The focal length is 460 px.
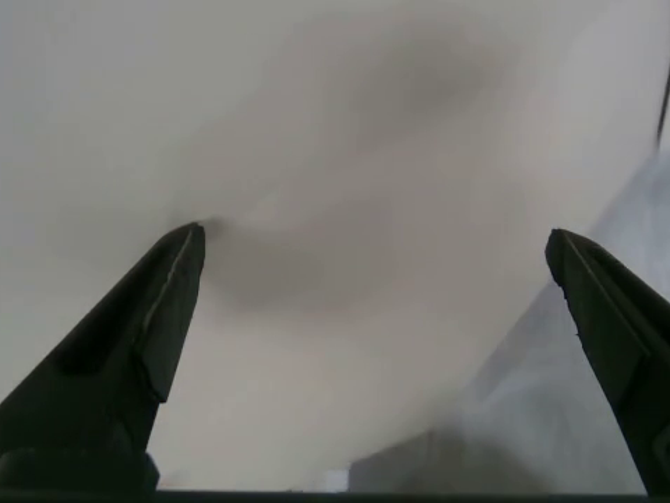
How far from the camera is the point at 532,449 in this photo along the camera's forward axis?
554 millimetres

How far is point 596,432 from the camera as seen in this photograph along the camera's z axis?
0.52 metres

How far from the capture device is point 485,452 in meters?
0.58

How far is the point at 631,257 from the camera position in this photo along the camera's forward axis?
21.47 inches

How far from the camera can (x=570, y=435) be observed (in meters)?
0.54

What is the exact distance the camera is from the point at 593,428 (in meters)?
0.52

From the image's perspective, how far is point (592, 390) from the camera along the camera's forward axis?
0.53 metres

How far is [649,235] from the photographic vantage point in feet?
1.76
